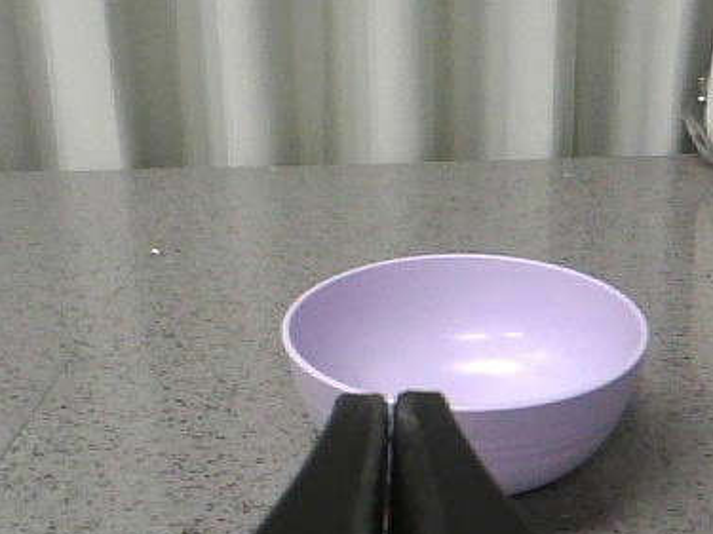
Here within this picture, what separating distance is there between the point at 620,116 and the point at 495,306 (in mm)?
471

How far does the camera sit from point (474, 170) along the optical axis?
2.502ft

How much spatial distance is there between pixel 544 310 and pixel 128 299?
248 mm

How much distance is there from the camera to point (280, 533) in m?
0.085

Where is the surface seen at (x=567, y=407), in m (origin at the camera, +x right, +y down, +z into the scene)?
(0.066, 0.044, 0.296)

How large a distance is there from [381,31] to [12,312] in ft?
1.246

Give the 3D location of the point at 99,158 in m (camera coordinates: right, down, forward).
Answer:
(-0.216, -0.092, 0.804)

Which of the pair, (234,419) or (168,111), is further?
(168,111)

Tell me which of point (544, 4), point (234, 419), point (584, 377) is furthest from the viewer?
point (544, 4)

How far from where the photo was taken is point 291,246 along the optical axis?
1.988 ft

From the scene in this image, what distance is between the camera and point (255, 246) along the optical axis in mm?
609

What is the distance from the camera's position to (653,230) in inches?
23.91

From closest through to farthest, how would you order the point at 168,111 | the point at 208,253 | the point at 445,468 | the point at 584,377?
the point at 445,468 → the point at 584,377 → the point at 208,253 → the point at 168,111

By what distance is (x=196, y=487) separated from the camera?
1.176ft

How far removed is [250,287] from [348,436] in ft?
1.447

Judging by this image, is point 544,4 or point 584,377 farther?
point 544,4

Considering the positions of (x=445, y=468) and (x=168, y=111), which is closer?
(x=445, y=468)

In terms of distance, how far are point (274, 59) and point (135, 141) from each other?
13.8cm

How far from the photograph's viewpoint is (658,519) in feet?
1.078

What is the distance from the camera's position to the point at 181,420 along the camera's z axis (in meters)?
0.405

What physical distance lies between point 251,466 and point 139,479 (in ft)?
0.137

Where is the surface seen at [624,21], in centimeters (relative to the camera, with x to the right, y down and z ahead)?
(22.7, -20.8, 78.9)

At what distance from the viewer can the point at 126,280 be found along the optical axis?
0.561 metres
